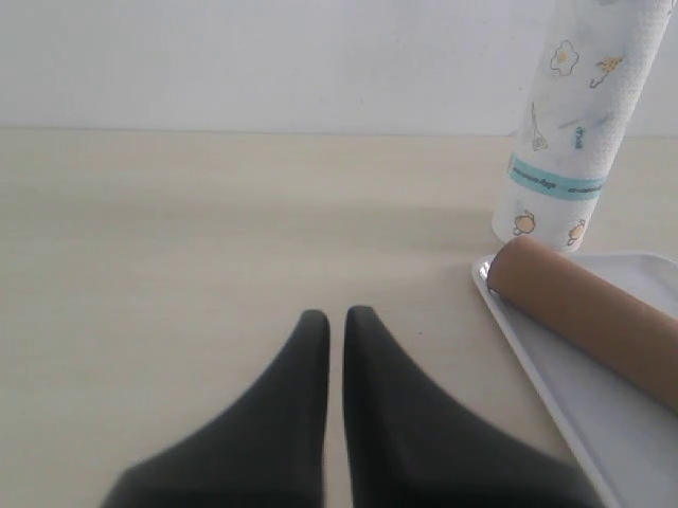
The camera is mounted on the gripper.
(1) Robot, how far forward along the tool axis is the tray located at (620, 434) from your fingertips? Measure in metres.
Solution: 0.144m
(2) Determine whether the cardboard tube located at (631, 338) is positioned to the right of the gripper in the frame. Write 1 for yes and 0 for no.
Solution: 1
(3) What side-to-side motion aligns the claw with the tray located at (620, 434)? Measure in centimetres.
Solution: 16.3cm right
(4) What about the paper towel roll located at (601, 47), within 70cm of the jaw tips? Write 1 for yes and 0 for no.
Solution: 1
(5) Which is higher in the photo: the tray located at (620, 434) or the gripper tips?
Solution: the gripper tips
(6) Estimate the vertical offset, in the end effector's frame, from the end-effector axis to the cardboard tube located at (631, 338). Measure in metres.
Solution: 0.107m down
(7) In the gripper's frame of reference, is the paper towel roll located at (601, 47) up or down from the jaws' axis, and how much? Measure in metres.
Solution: 0.062m up
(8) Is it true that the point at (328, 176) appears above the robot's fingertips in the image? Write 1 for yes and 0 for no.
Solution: 1
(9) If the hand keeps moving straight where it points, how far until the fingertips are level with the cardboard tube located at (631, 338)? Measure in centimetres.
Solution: 18.4cm
